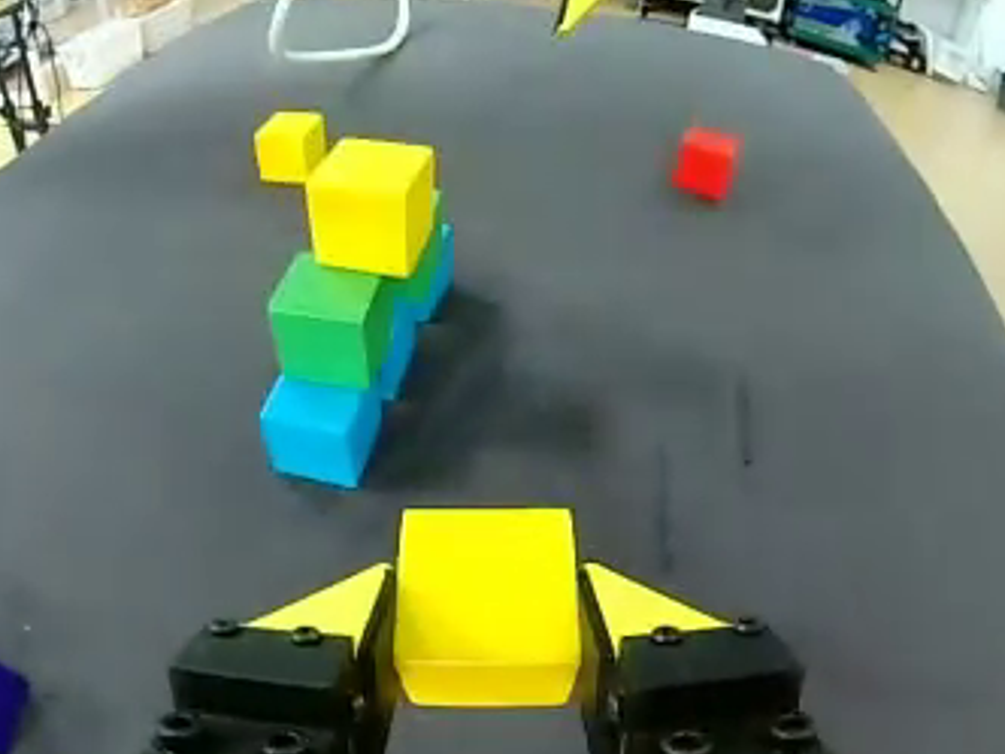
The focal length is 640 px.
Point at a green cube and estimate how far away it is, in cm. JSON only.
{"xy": [331, 316], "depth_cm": 17.5}
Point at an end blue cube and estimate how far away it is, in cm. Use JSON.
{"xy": [319, 431], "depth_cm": 18.5}
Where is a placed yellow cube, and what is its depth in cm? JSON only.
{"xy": [485, 576], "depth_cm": 9.9}
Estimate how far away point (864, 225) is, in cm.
34.7
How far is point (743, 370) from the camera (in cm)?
25.3
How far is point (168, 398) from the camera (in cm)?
22.2
